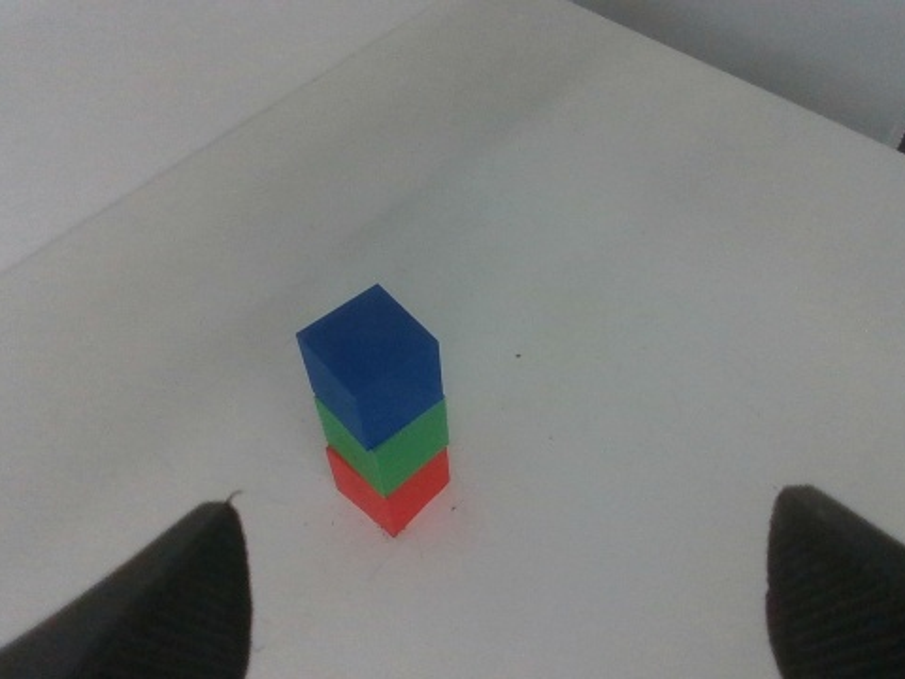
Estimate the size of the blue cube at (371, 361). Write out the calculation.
Real span ≈ 6.9 cm
Edges: (336, 310), (412, 420)
Span in pixels = √((412 - 336)² + (420 - 310)²) = 134 px
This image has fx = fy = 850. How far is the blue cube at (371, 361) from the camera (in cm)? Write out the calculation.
Distance = focal length · real span / span in pixels = 850 · 6.9 / 134 = 43.8 cm
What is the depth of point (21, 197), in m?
0.63
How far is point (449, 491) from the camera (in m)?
0.53
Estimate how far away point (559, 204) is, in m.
0.67
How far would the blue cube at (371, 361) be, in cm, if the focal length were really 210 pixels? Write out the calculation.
Distance = focal length · real span / span in pixels = 210 · 6.9 / 134 = 10.8 cm
